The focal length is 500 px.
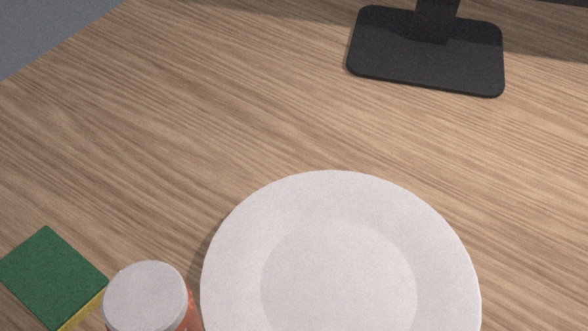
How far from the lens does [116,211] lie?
553mm

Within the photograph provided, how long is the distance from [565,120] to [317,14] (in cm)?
38.9

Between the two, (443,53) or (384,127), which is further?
(443,53)

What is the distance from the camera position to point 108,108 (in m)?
0.652

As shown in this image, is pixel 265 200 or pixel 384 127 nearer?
pixel 265 200

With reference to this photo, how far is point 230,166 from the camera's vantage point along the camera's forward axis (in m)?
0.596

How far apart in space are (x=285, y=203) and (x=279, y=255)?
0.060 meters

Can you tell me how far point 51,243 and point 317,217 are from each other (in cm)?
27.2

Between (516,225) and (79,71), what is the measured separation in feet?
1.948

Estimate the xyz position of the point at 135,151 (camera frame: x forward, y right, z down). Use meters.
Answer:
(0.607, -0.192, -0.017)

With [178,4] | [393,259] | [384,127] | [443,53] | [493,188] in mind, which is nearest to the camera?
[393,259]

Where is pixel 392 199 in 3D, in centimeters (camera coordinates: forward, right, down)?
(55.2, 10.9, 3.7)

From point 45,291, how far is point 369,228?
32.5 centimetres

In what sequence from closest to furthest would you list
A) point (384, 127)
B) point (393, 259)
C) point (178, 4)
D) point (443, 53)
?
point (393, 259)
point (384, 127)
point (443, 53)
point (178, 4)

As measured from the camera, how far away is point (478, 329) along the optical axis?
45.8 cm

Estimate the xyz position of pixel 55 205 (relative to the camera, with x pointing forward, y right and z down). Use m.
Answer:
(0.555, -0.264, 0.045)

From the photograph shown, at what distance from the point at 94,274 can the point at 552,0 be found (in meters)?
0.627

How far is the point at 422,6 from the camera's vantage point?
0.695m

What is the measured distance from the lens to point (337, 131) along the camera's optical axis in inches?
25.03

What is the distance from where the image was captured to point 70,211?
0.551m

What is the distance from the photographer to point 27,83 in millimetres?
679

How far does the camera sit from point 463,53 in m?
0.723

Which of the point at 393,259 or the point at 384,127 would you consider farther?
the point at 384,127
